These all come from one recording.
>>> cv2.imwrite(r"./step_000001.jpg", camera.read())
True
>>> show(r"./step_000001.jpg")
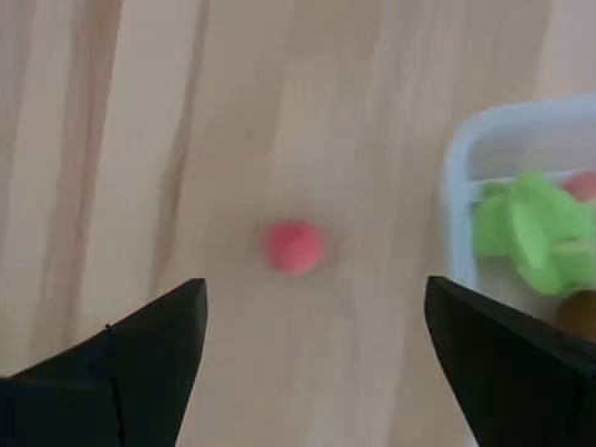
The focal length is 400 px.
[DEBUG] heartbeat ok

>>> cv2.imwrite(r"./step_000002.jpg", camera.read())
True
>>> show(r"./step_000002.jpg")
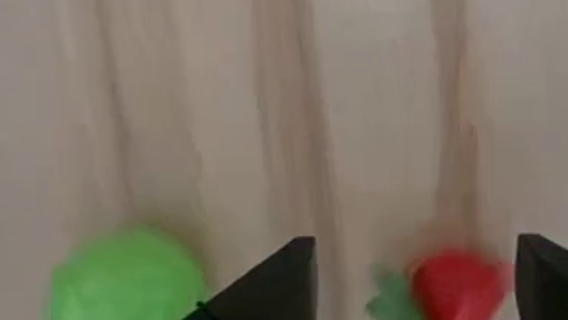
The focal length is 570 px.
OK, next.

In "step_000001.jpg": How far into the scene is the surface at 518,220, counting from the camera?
Approximately 187 mm.
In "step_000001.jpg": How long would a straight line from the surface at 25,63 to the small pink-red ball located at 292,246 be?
They're about 176 mm apart.
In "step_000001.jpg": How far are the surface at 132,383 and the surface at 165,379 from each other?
About 14 mm apart.
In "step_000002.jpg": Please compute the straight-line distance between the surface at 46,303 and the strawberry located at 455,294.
~152 mm
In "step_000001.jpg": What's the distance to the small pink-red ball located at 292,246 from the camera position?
Estimated at 206 mm.
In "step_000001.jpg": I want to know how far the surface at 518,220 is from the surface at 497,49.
About 107 mm apart.
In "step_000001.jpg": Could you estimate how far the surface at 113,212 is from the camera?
That's 217 mm.
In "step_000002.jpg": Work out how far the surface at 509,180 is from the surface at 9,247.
Best guess: 182 mm.
